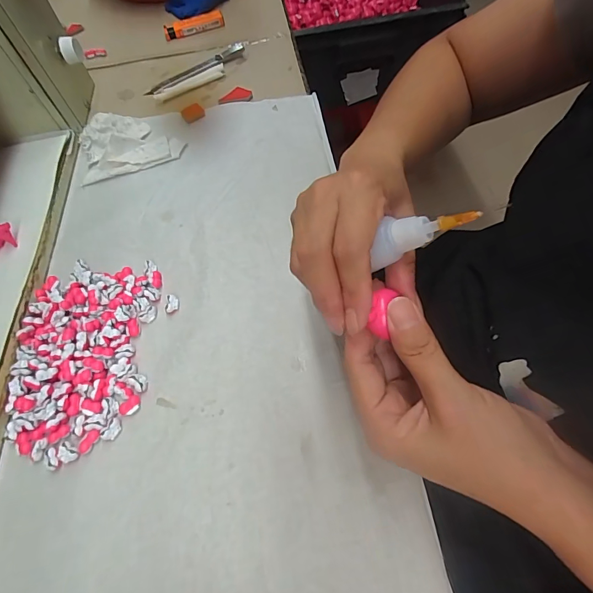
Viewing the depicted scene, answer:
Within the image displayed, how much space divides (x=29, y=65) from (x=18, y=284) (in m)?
0.198

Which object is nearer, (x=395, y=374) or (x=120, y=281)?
(x=395, y=374)

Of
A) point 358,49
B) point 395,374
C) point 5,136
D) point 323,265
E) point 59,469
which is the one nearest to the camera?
point 323,265

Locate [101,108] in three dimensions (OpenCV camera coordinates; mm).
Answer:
(-236, -228, 435)

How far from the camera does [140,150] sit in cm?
37.5

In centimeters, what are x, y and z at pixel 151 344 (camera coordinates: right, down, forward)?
(-11.0, 3.4, 29.2)

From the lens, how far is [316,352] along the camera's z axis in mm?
282

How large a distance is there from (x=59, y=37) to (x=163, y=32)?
156 millimetres

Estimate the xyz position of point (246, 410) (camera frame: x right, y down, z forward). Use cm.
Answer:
(-3.4, 7.4, 26.9)

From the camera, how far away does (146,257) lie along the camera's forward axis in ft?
1.062

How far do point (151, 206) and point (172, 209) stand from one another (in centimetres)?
2.3

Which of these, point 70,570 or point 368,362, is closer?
point 368,362

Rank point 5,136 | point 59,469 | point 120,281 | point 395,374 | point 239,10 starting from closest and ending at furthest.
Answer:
point 395,374
point 59,469
point 120,281
point 5,136
point 239,10

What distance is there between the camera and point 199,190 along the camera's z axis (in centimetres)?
35.5

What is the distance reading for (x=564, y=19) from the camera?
0.754ft

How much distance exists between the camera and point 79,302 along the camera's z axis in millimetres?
300

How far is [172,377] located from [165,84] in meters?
0.348

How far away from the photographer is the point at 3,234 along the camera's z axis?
30.7 cm

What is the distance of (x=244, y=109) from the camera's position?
0.402 meters

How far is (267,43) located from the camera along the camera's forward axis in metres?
0.457

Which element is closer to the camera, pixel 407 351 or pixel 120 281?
pixel 407 351

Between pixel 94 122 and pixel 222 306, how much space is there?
26.1 centimetres

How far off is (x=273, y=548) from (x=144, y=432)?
10.6cm
